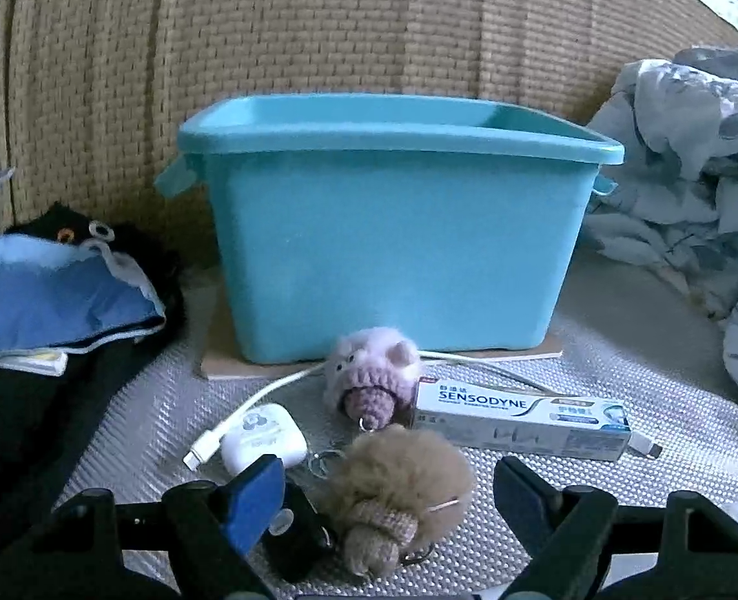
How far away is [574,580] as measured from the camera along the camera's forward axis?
61mm

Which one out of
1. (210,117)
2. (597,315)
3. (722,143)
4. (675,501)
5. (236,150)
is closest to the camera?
(675,501)

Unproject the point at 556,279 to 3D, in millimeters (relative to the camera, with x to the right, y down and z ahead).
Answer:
(123, -15, 303)

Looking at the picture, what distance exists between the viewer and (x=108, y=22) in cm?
37.1

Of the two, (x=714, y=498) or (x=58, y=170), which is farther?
(x=58, y=170)

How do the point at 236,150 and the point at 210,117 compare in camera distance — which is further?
the point at 210,117

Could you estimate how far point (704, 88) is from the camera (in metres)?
0.32

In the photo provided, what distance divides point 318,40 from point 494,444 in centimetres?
40.8

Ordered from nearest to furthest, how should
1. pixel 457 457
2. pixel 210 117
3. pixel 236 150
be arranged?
pixel 457 457
pixel 236 150
pixel 210 117

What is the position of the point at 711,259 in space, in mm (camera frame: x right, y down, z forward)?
(311, -45, 359)

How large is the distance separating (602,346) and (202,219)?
38.9cm

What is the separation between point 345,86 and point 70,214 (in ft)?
0.96

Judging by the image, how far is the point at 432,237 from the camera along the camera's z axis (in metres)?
0.27

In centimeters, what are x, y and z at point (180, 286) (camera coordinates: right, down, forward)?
(-17.2, -1.5, 41.9)

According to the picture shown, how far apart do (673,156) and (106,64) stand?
0.55 metres

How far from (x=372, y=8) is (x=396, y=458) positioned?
0.44 m

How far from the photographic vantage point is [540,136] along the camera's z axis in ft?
0.79

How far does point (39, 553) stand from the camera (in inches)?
2.62

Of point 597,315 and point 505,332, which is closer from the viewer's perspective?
point 505,332

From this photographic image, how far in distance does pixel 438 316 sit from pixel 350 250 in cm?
7.5

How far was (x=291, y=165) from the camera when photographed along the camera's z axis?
0.777 ft

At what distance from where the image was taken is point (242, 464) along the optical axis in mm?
214

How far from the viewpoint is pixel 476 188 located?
0.845 ft
